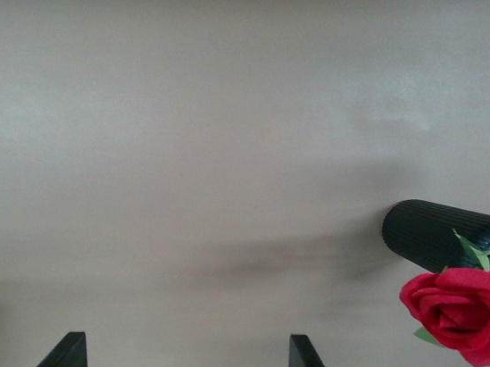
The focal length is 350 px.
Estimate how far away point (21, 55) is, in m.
0.526
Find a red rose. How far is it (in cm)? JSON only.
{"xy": [452, 307], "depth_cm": 23.1}
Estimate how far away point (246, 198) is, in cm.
56.7
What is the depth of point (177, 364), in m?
0.621
